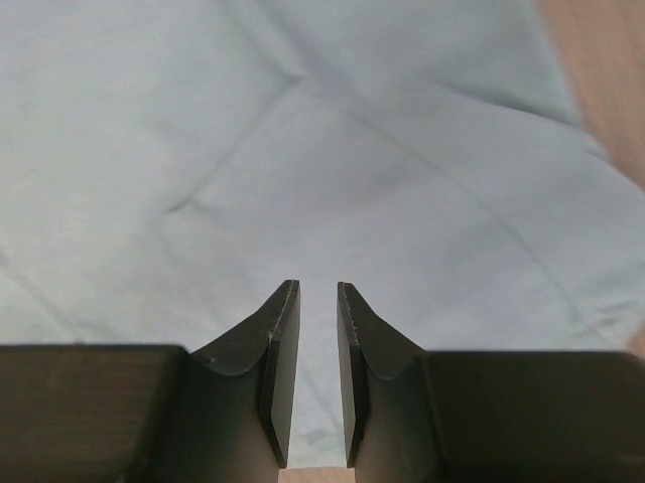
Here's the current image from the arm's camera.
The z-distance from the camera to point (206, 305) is 259 mm.
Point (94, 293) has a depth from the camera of 257 mm.
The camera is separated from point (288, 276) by 252 mm.
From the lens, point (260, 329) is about 94 mm away.
